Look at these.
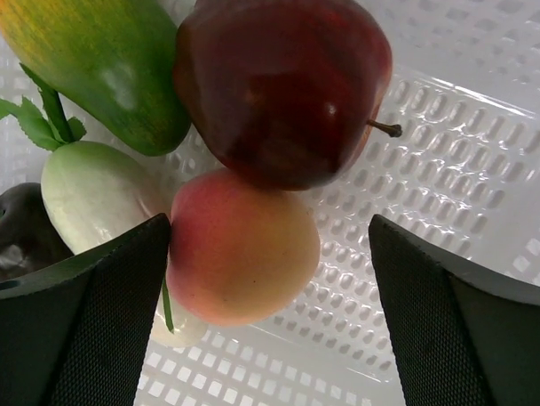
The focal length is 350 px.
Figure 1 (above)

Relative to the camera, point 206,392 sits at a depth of 221 millimetres.
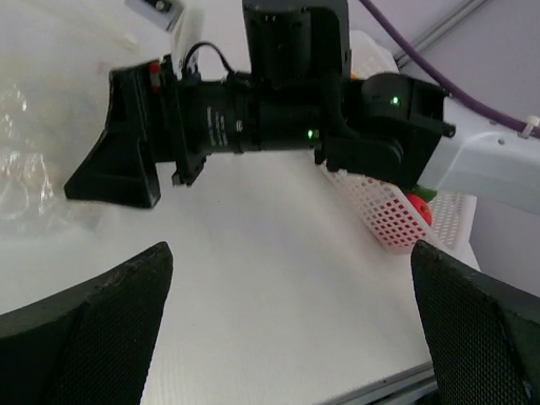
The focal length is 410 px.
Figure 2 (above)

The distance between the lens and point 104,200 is 324 millimetres.
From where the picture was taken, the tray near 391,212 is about 558 millimetres away.
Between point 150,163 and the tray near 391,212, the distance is 358 millimetres.
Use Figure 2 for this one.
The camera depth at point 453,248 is 565 millimetres.
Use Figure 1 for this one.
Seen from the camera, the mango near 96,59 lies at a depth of 139 millimetres.
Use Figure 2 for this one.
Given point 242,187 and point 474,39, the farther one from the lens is point 474,39.
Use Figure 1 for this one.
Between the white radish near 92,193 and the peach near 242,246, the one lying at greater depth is the white radish.
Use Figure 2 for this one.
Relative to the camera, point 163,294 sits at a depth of 139 millimetres.
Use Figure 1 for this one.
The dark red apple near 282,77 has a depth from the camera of 111 millimetres.
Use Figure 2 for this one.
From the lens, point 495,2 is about 883 millimetres away.
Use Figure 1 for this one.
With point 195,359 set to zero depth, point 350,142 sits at -105 millimetres.
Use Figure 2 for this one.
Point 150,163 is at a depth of 313 millimetres.
